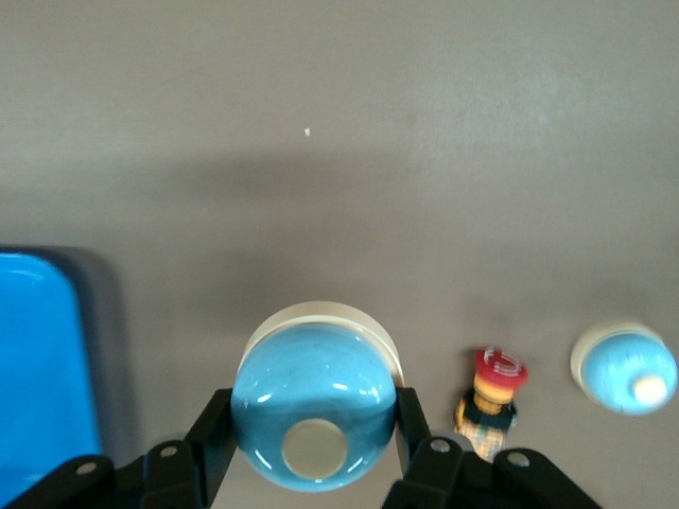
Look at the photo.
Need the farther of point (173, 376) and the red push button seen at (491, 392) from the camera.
Point (173, 376) sits farther back.
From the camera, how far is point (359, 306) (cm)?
Around 31.3 cm.
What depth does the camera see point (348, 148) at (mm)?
Point (348, 148) sits about 283 mm away.
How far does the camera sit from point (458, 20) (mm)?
Around 258 mm.
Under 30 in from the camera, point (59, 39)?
Yes.
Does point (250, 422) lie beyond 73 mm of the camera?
Yes.
